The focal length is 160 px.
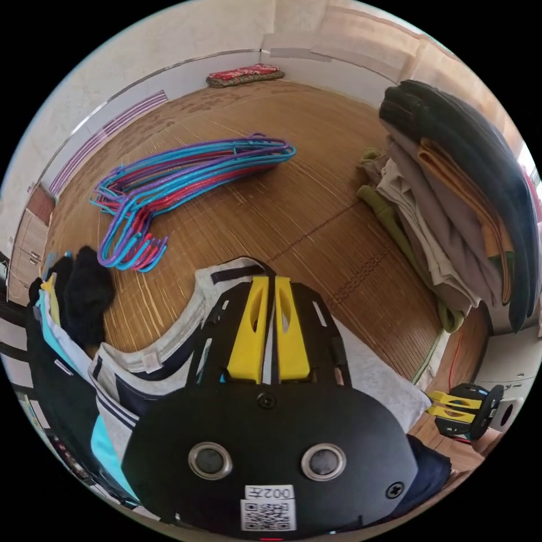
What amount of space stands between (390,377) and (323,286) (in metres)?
0.170

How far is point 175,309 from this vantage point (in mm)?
204

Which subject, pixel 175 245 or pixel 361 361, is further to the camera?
pixel 175 245

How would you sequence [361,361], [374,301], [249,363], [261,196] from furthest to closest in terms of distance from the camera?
[261,196] > [374,301] > [361,361] > [249,363]

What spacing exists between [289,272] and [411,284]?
225mm

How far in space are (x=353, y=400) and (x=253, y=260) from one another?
0.192 meters

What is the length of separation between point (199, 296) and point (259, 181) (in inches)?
9.58

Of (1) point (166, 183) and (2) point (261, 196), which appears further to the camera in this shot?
(2) point (261, 196)

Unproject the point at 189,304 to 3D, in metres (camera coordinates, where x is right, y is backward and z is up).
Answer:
(-0.117, -0.201, -0.040)

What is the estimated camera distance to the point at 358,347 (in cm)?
17.6

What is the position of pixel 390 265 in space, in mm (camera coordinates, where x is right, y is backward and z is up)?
(203, -231, 18)

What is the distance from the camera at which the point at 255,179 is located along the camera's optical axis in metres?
0.288

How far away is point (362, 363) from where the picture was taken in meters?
0.169

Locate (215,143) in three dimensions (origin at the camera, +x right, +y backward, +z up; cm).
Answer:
(-11.1, -22.9, 25.4)

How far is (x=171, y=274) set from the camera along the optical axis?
22.1cm

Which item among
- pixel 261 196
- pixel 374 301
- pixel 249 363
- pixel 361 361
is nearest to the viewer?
pixel 249 363

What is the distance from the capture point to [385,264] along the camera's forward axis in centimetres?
23.2

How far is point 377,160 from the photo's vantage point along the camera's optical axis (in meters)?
0.257

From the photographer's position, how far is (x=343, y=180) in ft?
0.962

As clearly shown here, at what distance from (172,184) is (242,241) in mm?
147

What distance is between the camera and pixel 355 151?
0.343 m

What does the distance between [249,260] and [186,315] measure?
0.117 meters

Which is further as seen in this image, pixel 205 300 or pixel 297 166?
pixel 297 166
